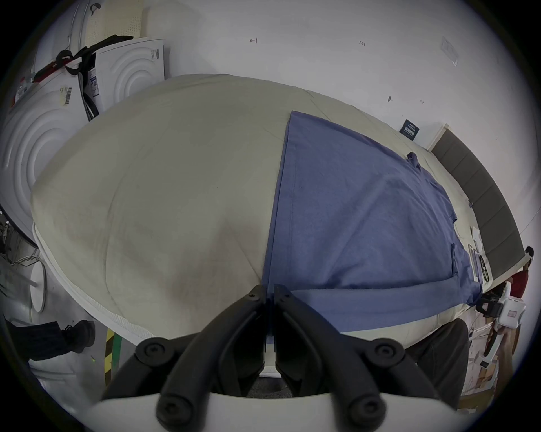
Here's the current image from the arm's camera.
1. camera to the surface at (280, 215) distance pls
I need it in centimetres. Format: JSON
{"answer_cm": 19.5}
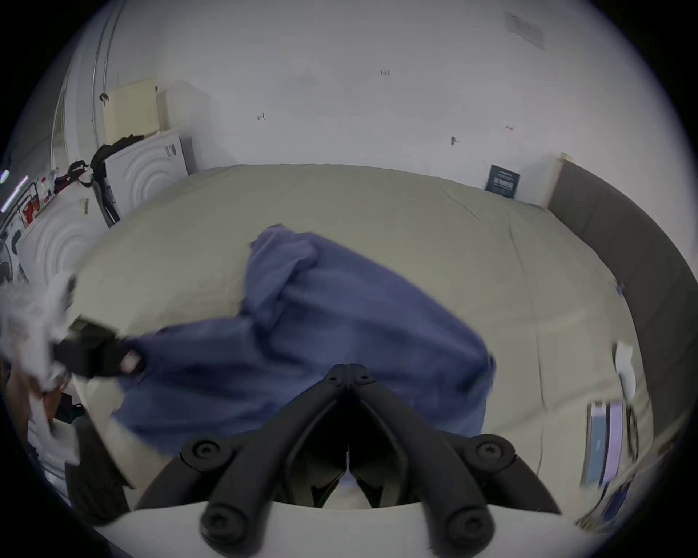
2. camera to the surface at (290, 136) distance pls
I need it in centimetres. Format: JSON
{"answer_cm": 81.5}
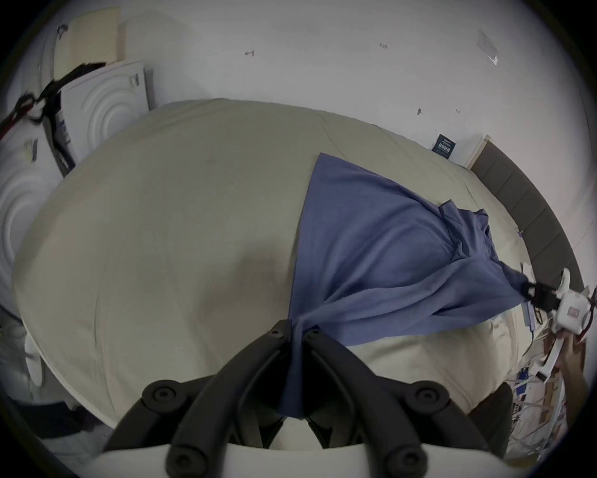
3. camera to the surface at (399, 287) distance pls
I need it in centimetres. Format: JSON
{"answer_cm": 19.4}
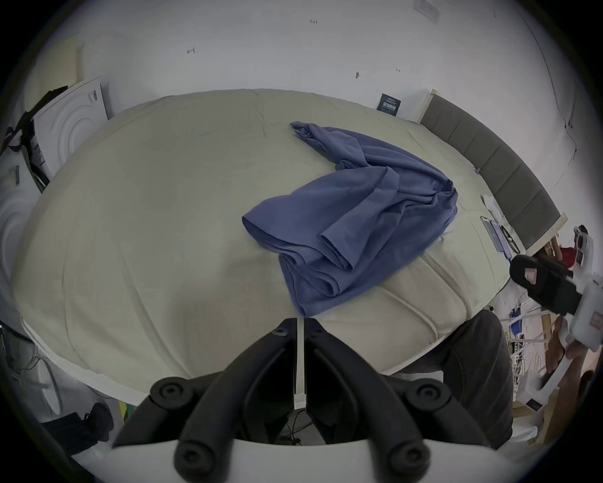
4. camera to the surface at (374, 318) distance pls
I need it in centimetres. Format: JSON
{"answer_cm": 17.7}
